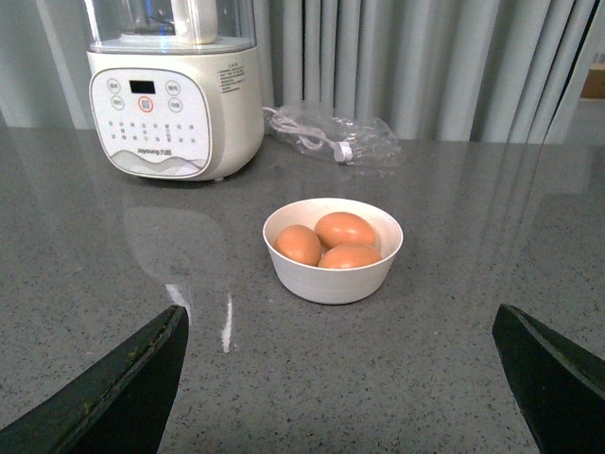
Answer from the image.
Does the end effector need a leftward or rightward shift to align with the egg @ (x=297, y=241)? Reply in plain English. Compared with the jaws, the egg @ (x=297, y=241) is off to the left.
Please tell me the depth of the egg @ (x=297, y=241) as seen from the camera. A rough figure will do. Reply in plain English. The distance between the camera and the egg @ (x=297, y=241) comes out to 31 cm.
Robot, is the white bowl @ (x=316, y=284) under 7.7 cm from your finger tips? nope
